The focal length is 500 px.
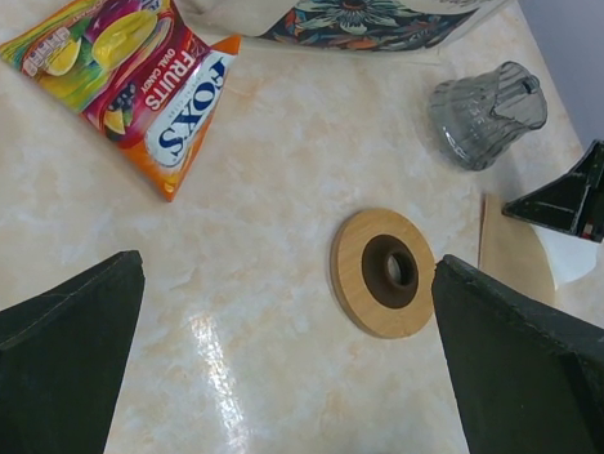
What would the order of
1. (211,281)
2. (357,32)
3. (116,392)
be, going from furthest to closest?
(357,32)
(211,281)
(116,392)

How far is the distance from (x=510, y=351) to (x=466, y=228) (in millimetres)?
482

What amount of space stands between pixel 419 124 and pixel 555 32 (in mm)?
399

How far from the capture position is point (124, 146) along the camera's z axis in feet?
1.137

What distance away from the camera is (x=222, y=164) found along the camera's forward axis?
1.359ft

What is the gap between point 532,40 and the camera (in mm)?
753

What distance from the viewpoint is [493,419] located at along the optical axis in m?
0.108

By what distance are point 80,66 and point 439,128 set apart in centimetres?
37.1

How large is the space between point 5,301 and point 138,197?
112mm

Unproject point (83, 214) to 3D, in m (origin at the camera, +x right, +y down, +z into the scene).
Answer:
(-0.153, -0.009, 0.344)

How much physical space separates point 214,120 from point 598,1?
64.2 centimetres

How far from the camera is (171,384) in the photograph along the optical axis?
34.9 centimetres

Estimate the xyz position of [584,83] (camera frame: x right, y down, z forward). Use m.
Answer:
(0.433, -0.221, 0.775)

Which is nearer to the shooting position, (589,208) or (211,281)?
(211,281)

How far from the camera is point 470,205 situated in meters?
0.573

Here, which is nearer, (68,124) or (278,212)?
(68,124)

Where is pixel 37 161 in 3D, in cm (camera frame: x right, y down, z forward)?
(-18.2, -4.5, 33.6)

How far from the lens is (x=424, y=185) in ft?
1.773

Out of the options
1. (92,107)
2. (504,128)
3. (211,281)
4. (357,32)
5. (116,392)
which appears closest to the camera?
(116,392)

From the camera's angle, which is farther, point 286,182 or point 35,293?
point 286,182

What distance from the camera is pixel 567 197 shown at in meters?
0.536

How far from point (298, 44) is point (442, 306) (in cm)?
37.7

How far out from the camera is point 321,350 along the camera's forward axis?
421mm
